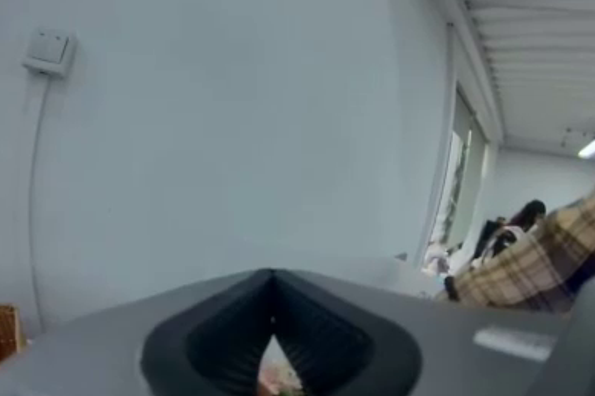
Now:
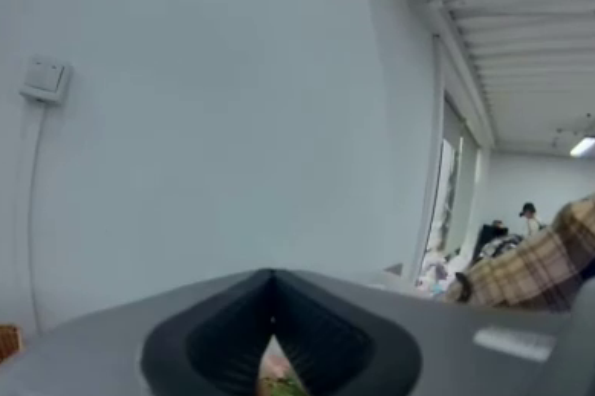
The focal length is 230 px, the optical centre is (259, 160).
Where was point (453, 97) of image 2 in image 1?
[465, 89]
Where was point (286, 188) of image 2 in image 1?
[295, 172]
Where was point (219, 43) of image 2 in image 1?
[231, 18]
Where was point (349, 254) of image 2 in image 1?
[355, 242]
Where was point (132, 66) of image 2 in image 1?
[140, 39]
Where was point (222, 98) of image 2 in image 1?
[233, 75]
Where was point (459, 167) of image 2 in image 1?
[466, 161]
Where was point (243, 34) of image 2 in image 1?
[256, 10]
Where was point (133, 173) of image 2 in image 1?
[139, 150]
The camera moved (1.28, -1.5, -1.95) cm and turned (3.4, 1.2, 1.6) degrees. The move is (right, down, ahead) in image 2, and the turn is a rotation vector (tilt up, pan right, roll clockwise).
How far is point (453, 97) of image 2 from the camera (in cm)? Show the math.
Match in image 1: (465, 89)
Lens distortion: too large to triangulate
Estimated depth ≈ 220.6 cm
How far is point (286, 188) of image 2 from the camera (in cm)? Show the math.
Match in image 1: (295, 172)
Lens distortion: small
Without the rotation = (295, 172) rotated by (-3.4, -1.2, -1.6) degrees = (291, 185)
Shift in x = 291 - 286 = 5 px, too small to triangulate
Estimated depth ≈ 71.2 cm
